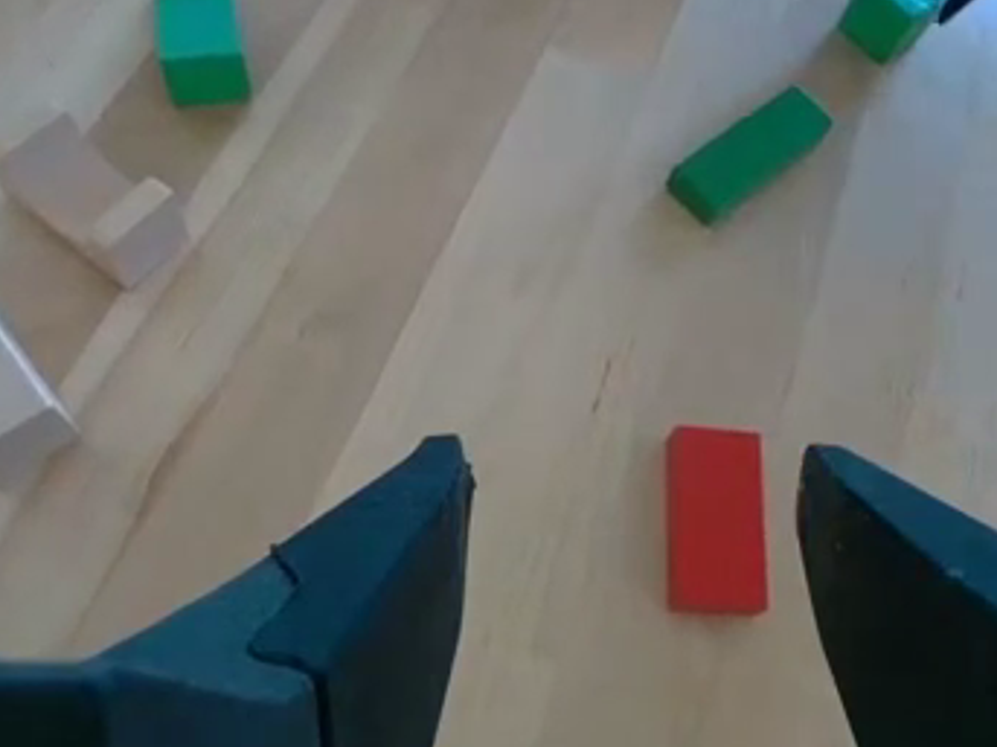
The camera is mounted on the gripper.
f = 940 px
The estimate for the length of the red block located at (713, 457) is 2.5 inches.
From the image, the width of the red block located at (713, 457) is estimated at 1.3 inches.
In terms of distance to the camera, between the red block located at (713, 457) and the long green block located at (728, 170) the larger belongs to the long green block.
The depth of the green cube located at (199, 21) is 14.5 inches.
